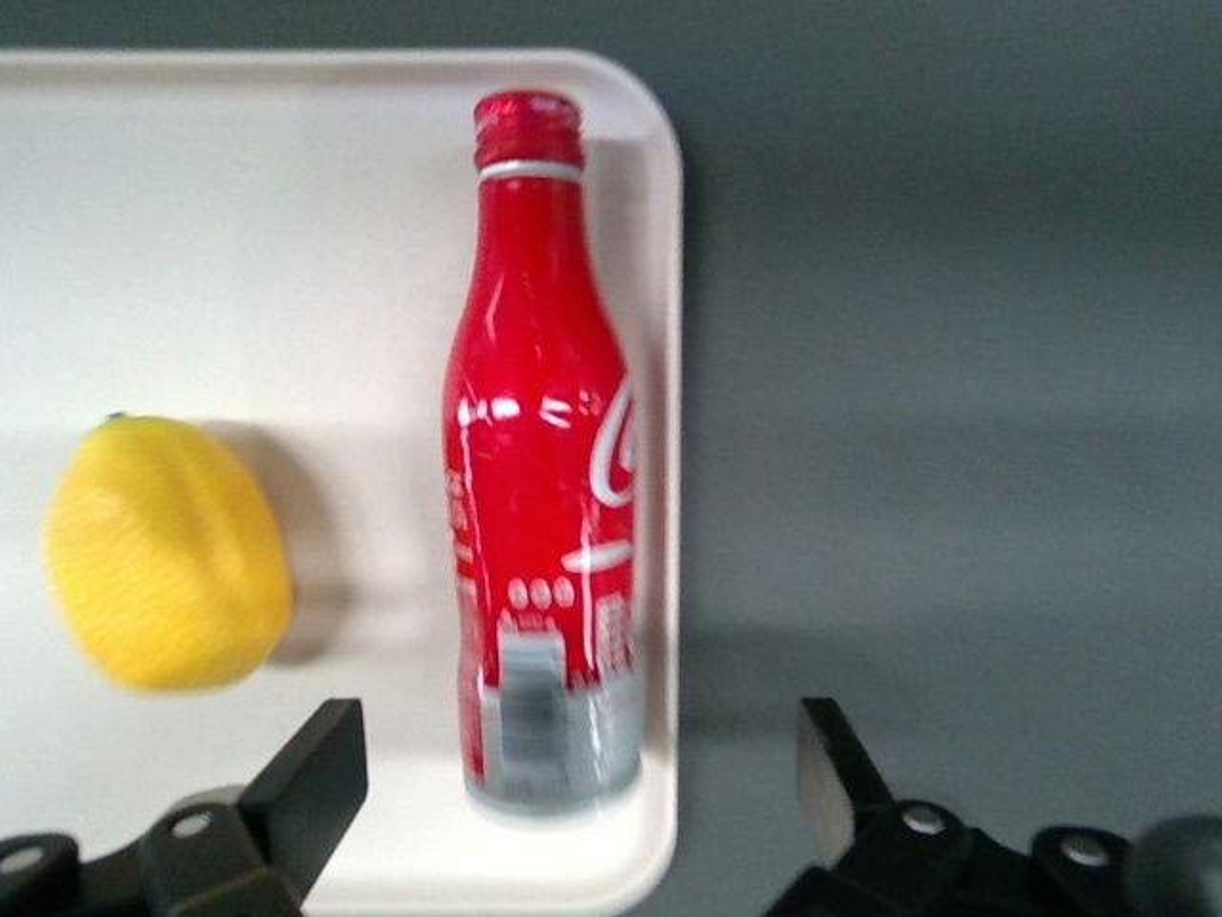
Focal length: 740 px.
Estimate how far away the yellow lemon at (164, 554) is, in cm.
20.4
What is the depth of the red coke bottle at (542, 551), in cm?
18.9
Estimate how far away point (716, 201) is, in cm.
22.1
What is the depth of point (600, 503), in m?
0.188
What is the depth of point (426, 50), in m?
0.215
